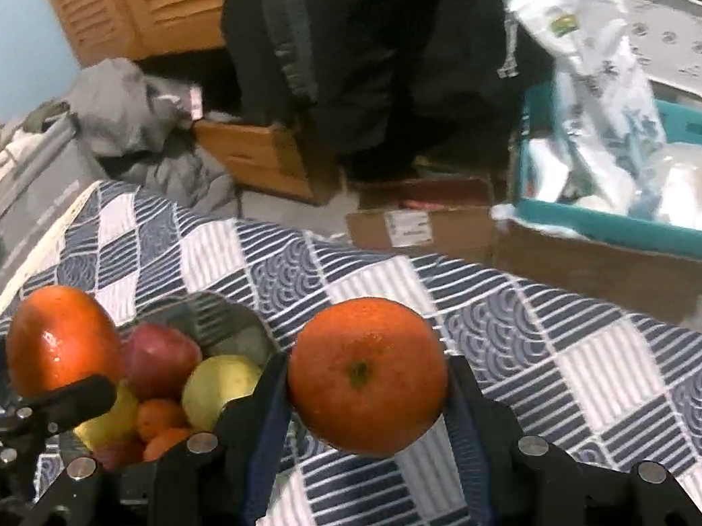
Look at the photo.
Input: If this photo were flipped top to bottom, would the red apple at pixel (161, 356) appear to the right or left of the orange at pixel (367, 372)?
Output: left
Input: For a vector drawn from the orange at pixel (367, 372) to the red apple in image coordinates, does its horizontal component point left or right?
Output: left
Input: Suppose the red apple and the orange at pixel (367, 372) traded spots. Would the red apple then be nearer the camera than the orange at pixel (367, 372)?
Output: yes
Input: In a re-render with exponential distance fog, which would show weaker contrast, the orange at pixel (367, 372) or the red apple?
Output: the red apple
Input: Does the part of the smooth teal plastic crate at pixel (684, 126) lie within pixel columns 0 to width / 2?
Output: no
